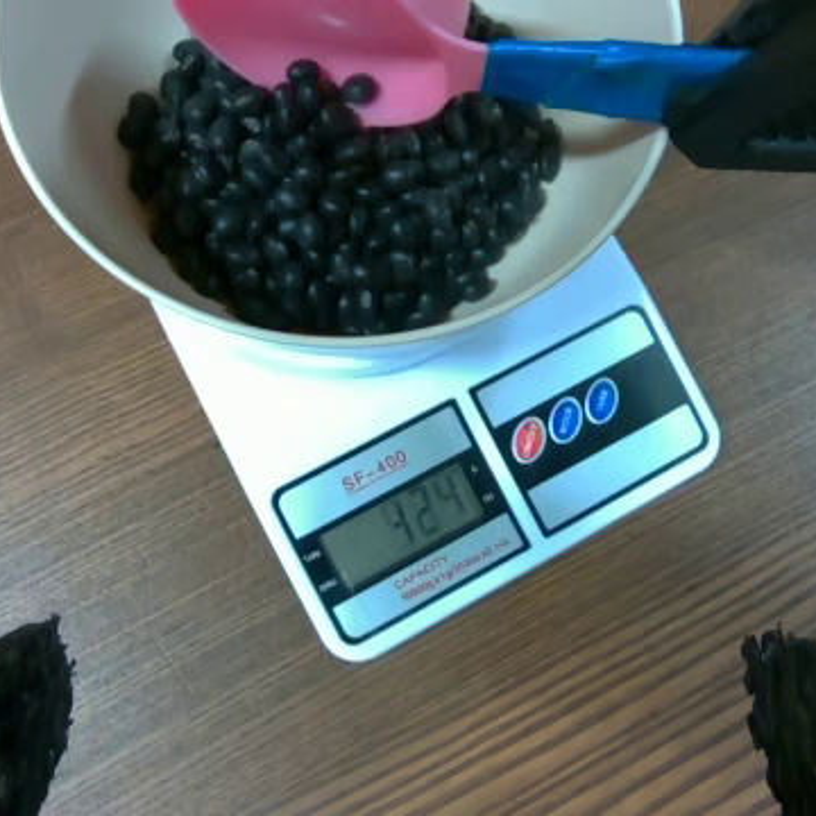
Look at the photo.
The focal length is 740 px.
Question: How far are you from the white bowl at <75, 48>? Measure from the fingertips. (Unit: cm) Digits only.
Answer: 19.7

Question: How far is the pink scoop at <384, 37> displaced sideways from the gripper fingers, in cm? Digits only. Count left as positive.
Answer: 1.0

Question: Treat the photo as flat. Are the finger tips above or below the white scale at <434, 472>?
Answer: below

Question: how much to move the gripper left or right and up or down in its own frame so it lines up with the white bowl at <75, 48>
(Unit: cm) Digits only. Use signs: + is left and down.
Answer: (9.8, -7.3)

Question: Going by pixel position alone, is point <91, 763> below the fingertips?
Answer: yes

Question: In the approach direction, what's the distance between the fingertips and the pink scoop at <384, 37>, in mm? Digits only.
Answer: 124

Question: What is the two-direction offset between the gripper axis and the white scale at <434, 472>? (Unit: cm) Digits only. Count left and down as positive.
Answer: (-0.2, 5.3)

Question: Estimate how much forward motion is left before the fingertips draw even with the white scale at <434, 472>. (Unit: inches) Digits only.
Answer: 5.5

